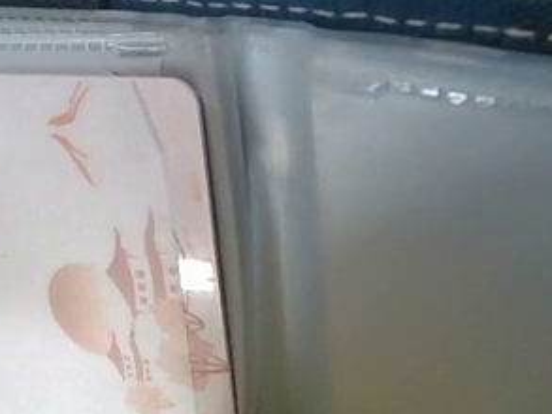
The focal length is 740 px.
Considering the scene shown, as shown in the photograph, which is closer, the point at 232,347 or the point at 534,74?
the point at 534,74

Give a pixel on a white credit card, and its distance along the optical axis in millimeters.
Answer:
(44, 292), 95 millimeters

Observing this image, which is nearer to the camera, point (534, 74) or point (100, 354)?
point (534, 74)

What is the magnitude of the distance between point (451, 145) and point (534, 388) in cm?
2.6

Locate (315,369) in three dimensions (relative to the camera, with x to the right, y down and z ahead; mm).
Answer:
(5, 19, 87)

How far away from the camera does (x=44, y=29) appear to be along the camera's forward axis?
3.35 inches

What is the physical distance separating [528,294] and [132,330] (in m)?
0.047

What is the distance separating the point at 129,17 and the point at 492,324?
5.0 centimetres

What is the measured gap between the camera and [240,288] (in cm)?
8.5

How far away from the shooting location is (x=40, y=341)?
3.88 inches

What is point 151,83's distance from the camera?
78mm

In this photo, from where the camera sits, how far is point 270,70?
75 mm

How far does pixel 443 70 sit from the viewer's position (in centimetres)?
6.7

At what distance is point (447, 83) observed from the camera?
0.067 m

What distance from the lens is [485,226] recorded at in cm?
7.0

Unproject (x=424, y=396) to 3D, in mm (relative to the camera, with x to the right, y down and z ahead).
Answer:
(16, 21, 81)
